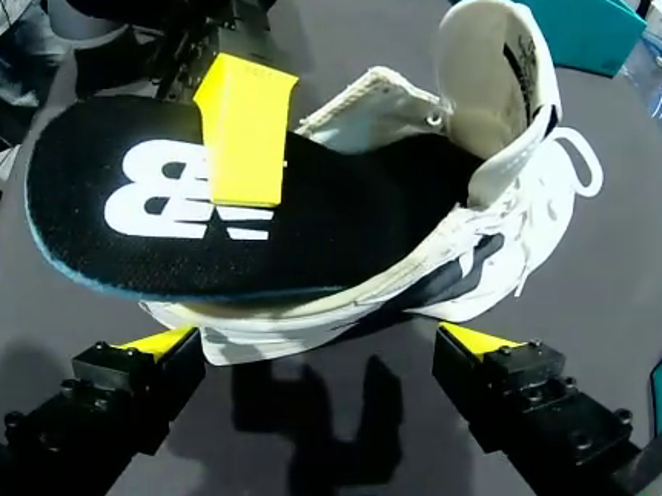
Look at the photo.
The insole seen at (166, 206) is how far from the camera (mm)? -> Around 70 mm.
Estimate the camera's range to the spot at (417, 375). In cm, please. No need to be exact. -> Approximately 19 cm.
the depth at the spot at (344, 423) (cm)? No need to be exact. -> Approximately 17 cm.
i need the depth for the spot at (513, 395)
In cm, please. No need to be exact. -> 7 cm.
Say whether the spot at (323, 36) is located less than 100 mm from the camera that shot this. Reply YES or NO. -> NO
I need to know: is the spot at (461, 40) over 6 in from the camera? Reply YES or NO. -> NO
